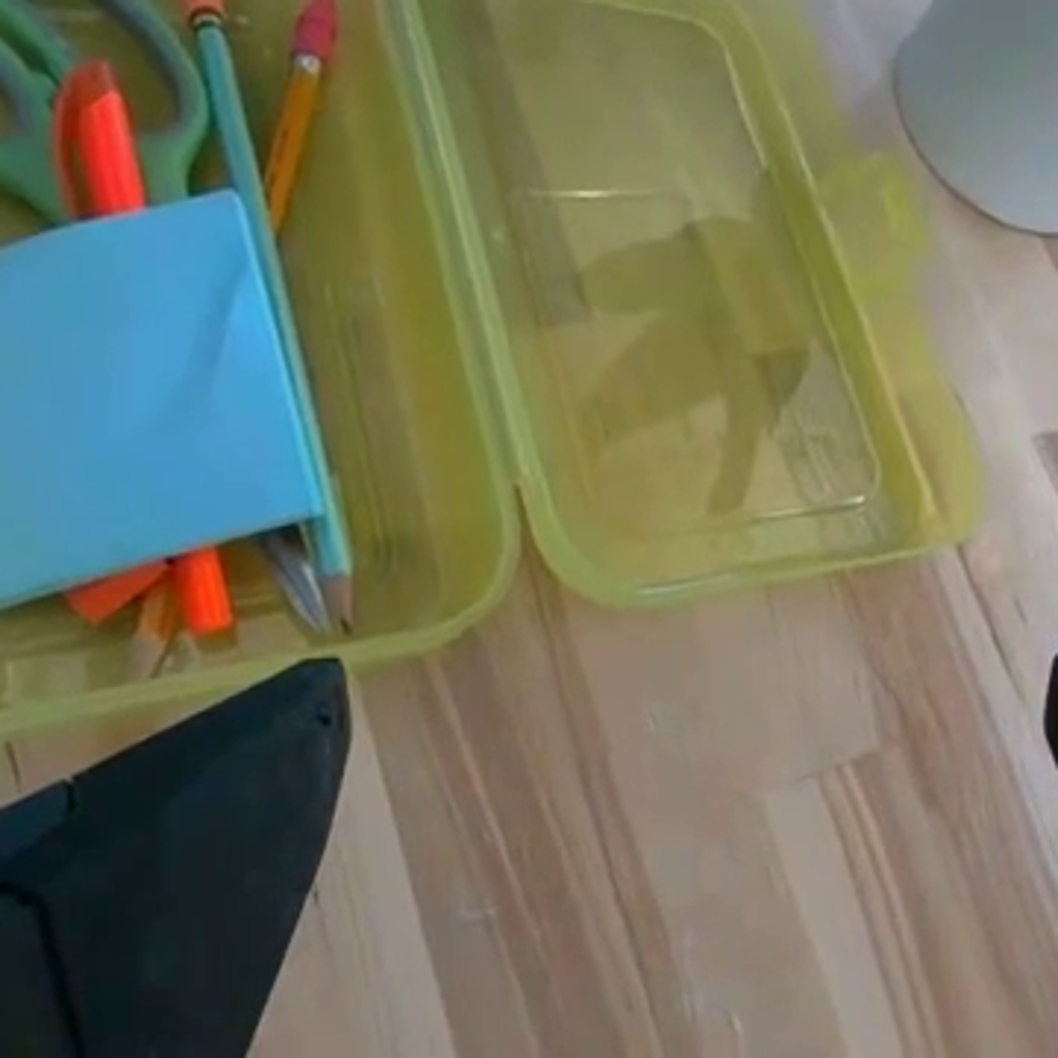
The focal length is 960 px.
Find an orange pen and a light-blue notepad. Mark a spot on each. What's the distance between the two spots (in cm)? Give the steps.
Orange pen: at (89, 116), depth ≈ 22.1 cm
Light-blue notepad: at (110, 421), depth ≈ 19.3 cm
Offset in the image plane ≈ 7.7 cm
Depth offset = 22.1 - 19.3 = 2.8 cm
Straight-line distance = sqrt(offset in the image plane^2 + depth offset^2) = sqrt(7.7^2 + 2.8^2) = 8.2 cm
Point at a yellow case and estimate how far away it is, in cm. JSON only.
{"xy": [606, 236], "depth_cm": 28.3}
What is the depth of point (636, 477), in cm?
26.0
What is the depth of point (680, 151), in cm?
30.2
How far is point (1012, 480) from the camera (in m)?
0.301
